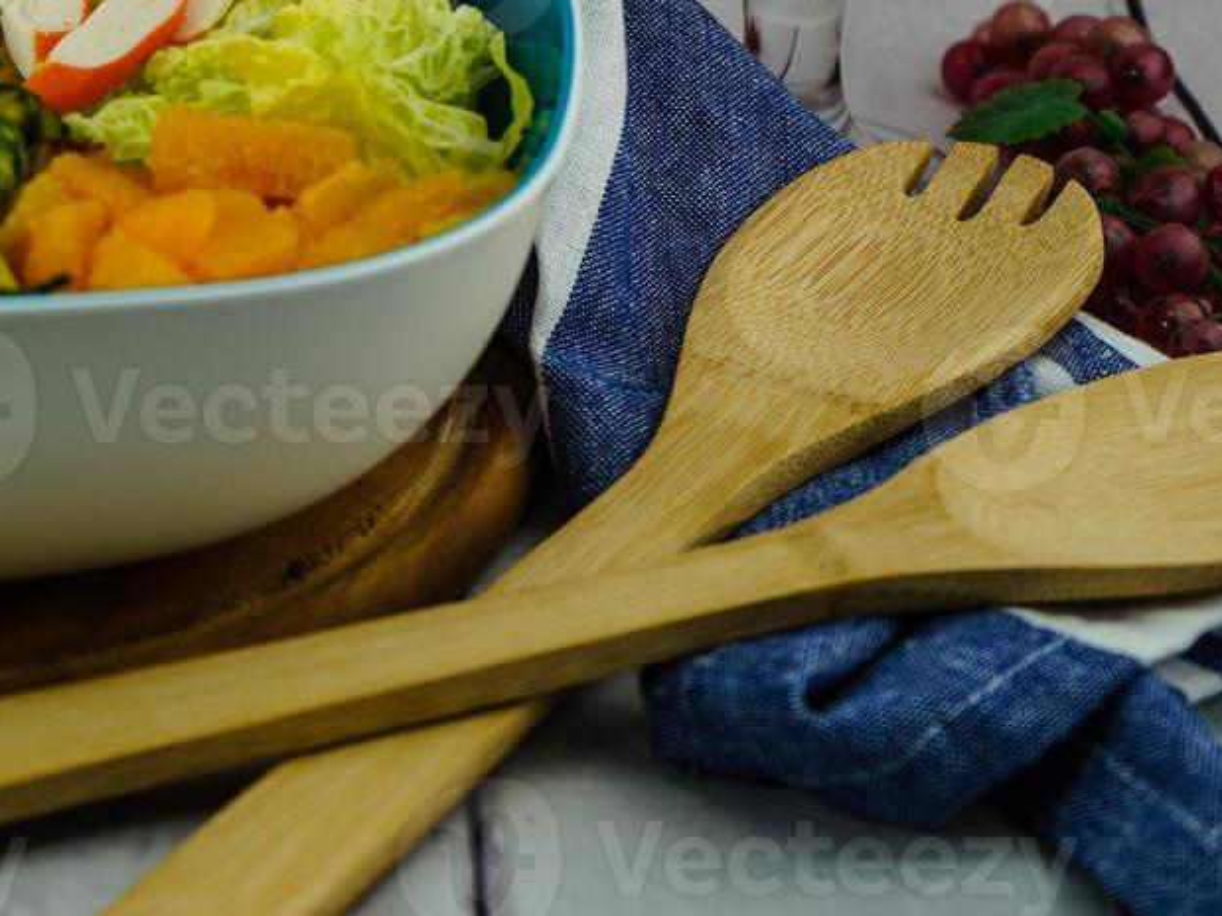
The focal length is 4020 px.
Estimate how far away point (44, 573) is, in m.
0.656
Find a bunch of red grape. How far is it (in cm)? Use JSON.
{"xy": [1145, 182], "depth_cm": 77.6}
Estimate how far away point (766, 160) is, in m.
0.779
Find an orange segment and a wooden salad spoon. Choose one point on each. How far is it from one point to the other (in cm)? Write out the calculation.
Orange segment: pixel (245, 152), depth ~ 68.5 cm
Wooden salad spoon: pixel (881, 549), depth ~ 64.3 cm
Difference across the image ~ 11.8 cm
Depth difference = 68.5 - 64.3 = 4.2 cm
Total distance = sqrt(difference across the image**2 + depth difference**2) = sqrt(11.8**2 + 4.2**2) = 12.5 cm
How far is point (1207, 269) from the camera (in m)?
0.760
